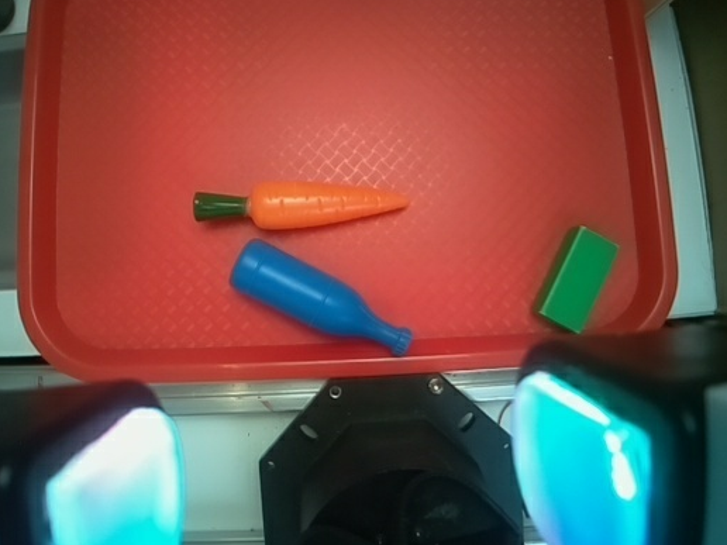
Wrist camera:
Query: Length of the green block (longest side)? Tell me briefly.
Result: 6.4 cm or so.
Query: teleop here, will the green block fit between the pads at 1.5 cm open? Write 1 for yes and 0 for no.
Result: 0
Query: Camera-to-green block range? Tell me briefly.
Result: Roughly 28.8 cm.
